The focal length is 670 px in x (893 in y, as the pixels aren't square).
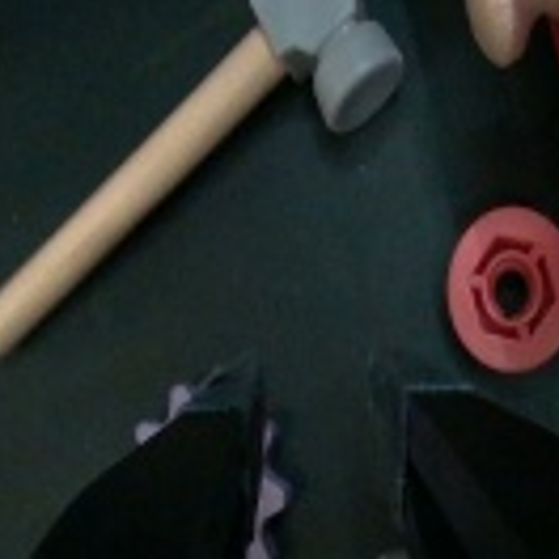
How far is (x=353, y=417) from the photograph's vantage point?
0.20m

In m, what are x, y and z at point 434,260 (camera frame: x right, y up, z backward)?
(0.047, 0.004, -0.201)

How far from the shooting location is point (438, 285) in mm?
200

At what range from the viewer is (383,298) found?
20.4cm

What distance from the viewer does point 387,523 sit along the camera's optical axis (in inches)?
7.68

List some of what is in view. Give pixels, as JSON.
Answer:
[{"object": "toy hammer", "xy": [218, 82]}]

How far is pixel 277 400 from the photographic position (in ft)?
0.69

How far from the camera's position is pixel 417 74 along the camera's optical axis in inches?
8.30

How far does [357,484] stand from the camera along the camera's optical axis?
19.9cm

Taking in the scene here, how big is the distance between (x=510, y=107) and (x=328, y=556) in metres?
0.12

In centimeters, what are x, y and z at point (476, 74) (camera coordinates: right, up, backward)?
(6.1, 4.7, -20.5)

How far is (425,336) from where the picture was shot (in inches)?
7.84
